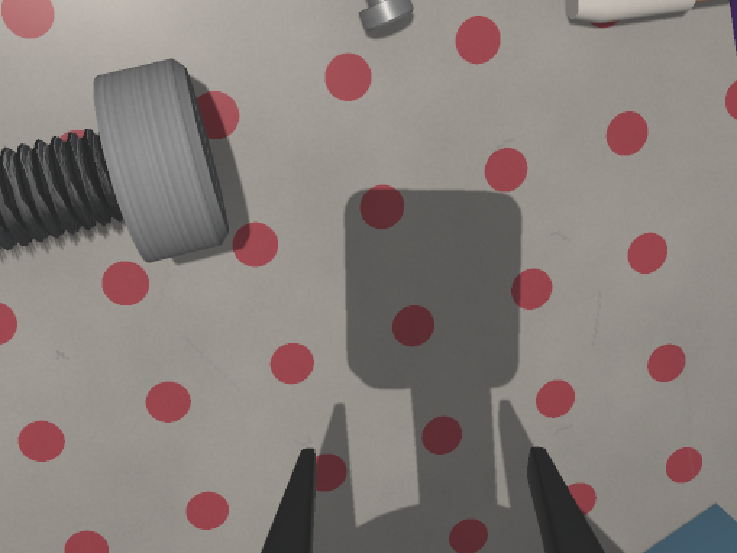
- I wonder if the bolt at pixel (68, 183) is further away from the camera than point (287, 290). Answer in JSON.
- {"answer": false}
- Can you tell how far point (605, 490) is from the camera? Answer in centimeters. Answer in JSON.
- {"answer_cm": 22.1}
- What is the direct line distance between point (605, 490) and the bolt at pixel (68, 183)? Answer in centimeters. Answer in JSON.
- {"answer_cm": 15.9}
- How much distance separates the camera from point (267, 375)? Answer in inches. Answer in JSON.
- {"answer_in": 7.7}
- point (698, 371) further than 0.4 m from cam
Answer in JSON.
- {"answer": false}
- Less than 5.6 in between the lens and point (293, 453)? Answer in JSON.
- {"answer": false}
